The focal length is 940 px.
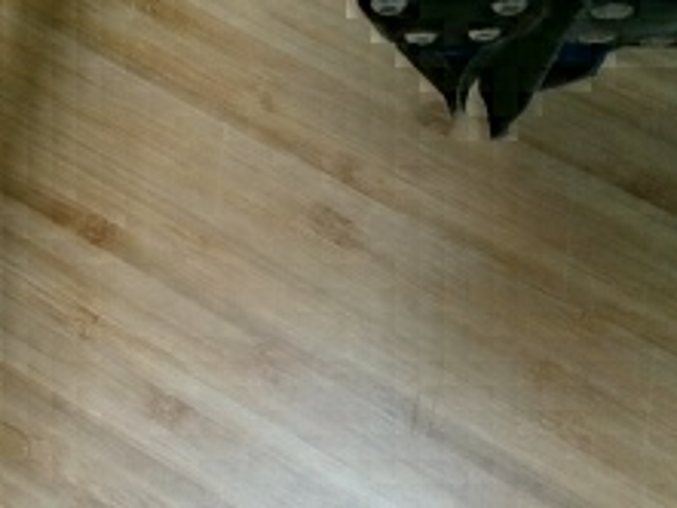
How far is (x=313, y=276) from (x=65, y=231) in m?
0.064

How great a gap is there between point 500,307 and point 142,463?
0.092 meters

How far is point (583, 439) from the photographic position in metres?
0.215

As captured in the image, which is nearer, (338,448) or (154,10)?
(338,448)

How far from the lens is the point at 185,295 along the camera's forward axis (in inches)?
9.05

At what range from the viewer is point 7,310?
0.762 feet

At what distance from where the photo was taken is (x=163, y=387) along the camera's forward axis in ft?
0.738

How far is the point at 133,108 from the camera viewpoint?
9.55 inches

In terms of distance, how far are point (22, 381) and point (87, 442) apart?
2.3cm

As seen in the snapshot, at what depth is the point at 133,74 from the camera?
0.245 meters

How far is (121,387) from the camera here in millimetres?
226

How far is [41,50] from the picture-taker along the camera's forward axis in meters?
0.249

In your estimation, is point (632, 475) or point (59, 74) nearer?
point (632, 475)

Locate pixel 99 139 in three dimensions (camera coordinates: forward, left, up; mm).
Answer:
(241, 61, 30)

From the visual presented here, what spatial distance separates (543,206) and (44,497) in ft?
0.450

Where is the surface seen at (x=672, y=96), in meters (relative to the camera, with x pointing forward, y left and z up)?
(0.229, -0.079, 0.037)

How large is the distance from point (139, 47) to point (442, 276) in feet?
0.326

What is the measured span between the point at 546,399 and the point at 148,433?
0.306 ft

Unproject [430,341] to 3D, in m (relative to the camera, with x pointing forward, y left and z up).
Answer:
(0.222, -0.022, -0.021)

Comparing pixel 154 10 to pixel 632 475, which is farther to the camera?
pixel 154 10

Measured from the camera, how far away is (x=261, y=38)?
0.800 feet
